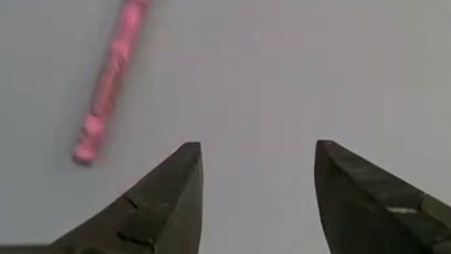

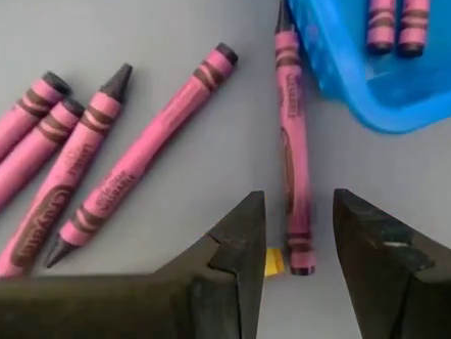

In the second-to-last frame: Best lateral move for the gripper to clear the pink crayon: right.
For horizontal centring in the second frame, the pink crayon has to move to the right.
